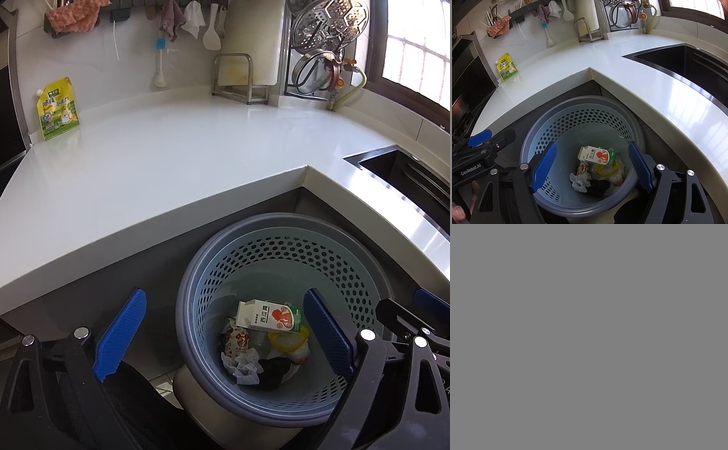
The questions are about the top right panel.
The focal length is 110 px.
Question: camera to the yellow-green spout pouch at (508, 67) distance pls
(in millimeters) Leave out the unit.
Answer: 603

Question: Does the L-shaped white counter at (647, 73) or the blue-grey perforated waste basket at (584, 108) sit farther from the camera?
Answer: blue-grey perforated waste basket

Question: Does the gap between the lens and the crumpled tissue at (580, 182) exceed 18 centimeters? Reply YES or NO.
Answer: YES

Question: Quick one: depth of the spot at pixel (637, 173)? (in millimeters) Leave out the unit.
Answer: 81

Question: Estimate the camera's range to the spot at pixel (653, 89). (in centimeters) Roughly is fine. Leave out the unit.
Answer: 15

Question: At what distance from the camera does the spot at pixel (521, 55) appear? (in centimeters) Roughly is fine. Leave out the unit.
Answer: 62

